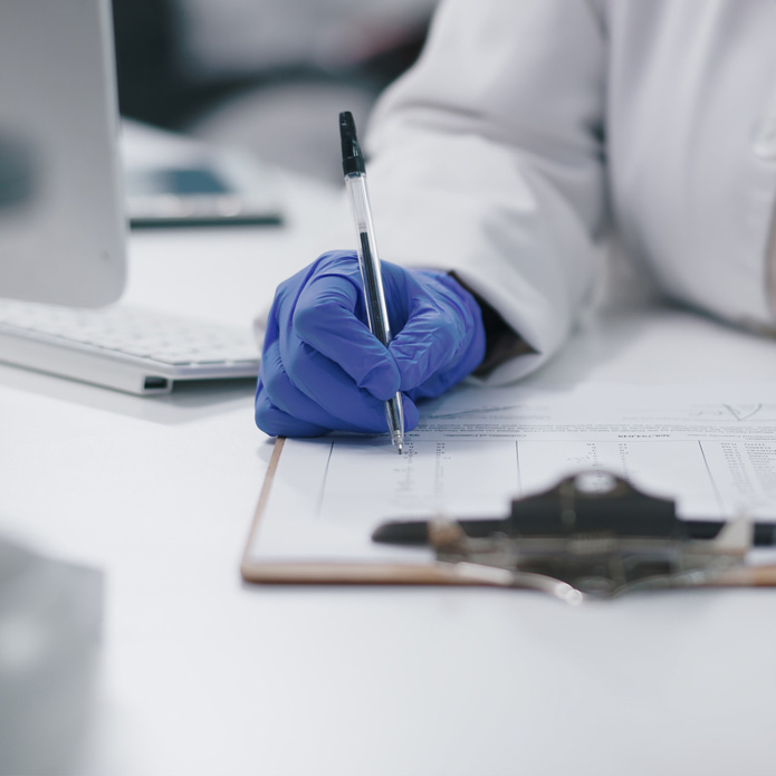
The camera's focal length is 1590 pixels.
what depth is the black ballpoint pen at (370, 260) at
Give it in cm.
around 66.0 cm

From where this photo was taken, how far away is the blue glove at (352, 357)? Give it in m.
around 0.640 m

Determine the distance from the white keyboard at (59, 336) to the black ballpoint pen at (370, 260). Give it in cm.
around 18.0 cm

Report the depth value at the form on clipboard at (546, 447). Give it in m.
around 0.635 m

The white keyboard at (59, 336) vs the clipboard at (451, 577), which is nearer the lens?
the clipboard

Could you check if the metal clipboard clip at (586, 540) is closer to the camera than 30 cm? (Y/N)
N

